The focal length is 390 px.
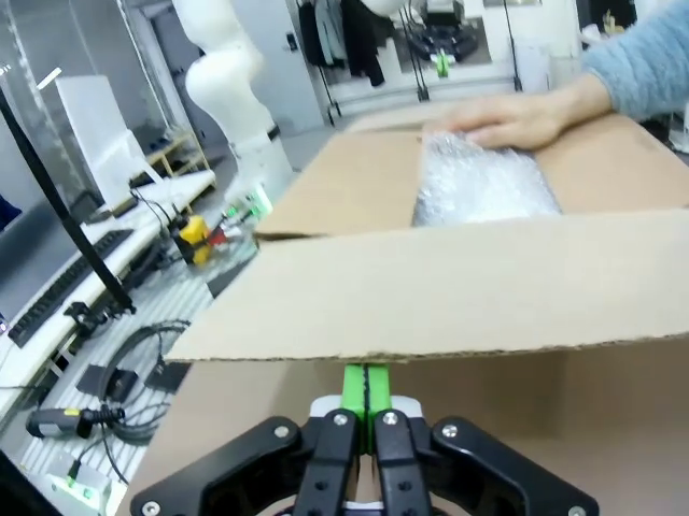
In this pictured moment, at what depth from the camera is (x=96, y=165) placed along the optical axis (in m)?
0.782

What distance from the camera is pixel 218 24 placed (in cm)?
62.5

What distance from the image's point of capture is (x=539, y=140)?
1.119ft

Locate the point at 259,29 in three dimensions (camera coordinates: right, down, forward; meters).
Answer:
(-0.859, -2.422, 3.325)

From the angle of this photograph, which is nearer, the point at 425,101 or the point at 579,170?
the point at 579,170

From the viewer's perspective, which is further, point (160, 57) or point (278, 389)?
point (160, 57)

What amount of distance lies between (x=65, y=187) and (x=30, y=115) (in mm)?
626

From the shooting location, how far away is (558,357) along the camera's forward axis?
0.253 m

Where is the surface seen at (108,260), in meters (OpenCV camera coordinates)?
(-0.589, -0.017, 0.835)

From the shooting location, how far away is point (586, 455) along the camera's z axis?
7.41 inches

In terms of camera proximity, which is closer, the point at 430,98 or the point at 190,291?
the point at 190,291

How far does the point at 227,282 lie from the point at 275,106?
12.095ft

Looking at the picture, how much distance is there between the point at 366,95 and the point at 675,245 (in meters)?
4.135

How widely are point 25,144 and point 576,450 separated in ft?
2.337

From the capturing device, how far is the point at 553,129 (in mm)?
338

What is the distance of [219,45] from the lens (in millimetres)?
659

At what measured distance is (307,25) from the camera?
3.256 metres
